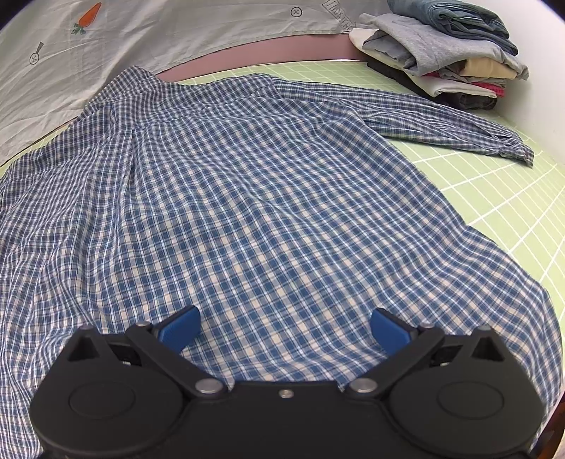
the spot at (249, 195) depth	197 mm
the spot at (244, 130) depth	259 mm
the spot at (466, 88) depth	338 mm
